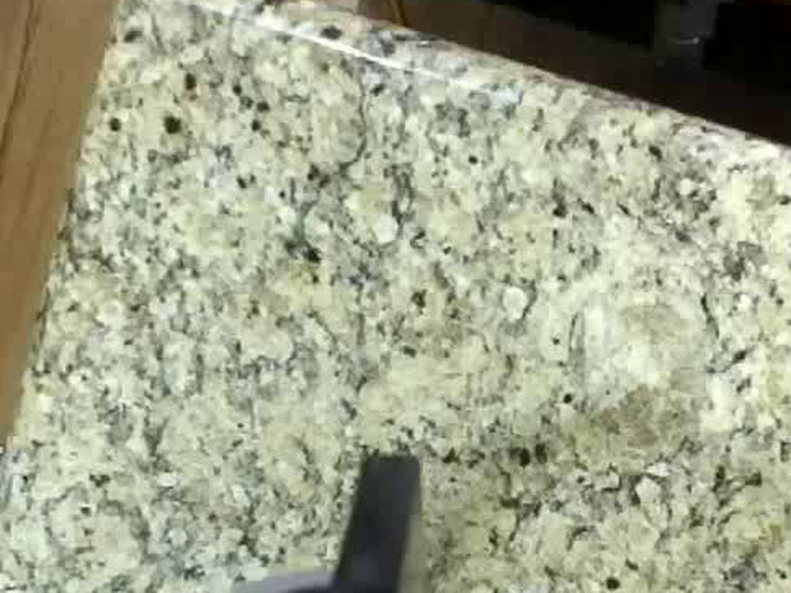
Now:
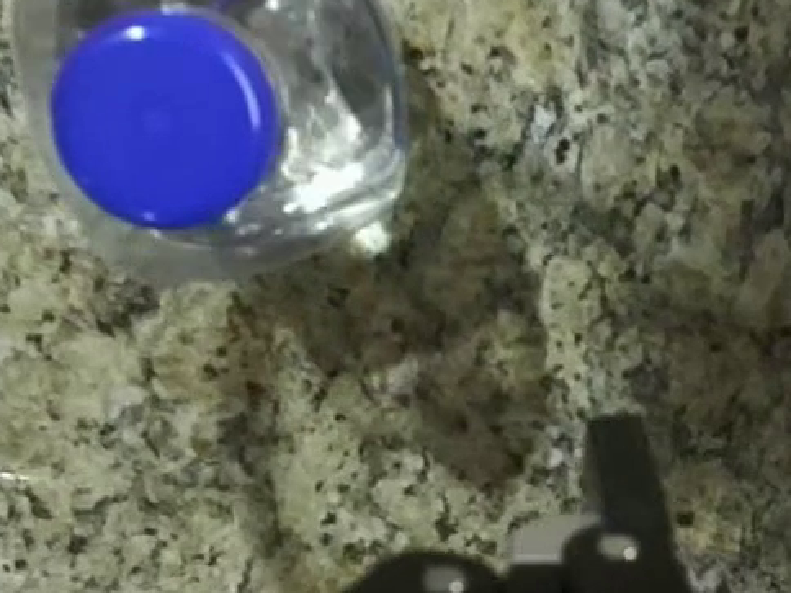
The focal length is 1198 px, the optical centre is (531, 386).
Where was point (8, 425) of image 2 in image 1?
out of view
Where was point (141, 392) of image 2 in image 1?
out of view
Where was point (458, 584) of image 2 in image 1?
on the gripper
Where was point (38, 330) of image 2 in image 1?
out of view
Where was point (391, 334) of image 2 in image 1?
out of view
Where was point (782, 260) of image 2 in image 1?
out of view
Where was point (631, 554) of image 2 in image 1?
on the gripper
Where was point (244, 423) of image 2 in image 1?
out of view
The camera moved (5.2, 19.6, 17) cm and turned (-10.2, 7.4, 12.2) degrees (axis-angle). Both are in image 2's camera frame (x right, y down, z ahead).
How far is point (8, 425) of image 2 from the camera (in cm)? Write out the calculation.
Same point in image 1: out of view, so can't triangulate
Estimated depth ≈ 35.3 cm
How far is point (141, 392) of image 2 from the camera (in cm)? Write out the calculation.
Same point in image 1: out of view, so can't triangulate
Estimated depth ≈ 35.4 cm
